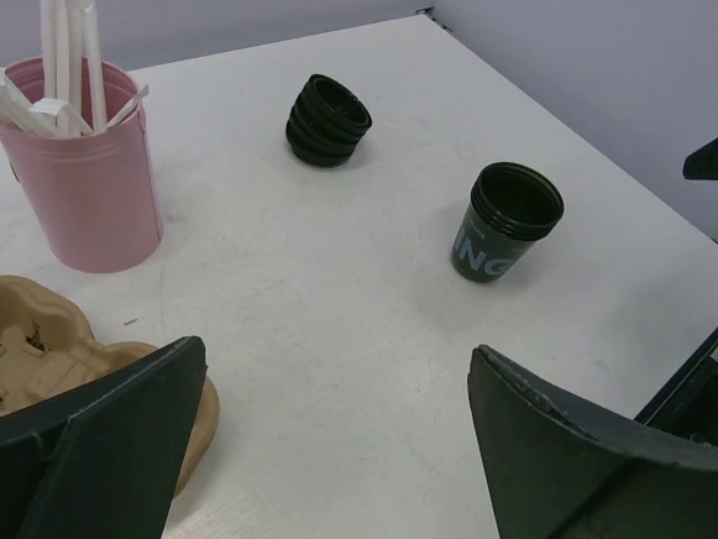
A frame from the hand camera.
Distance from the end of the fingers to the carrier at [20, 365], please. Reply in plain English. Straight-line range from the fingertips to the carrier at [20, 365]: 32.8 cm.
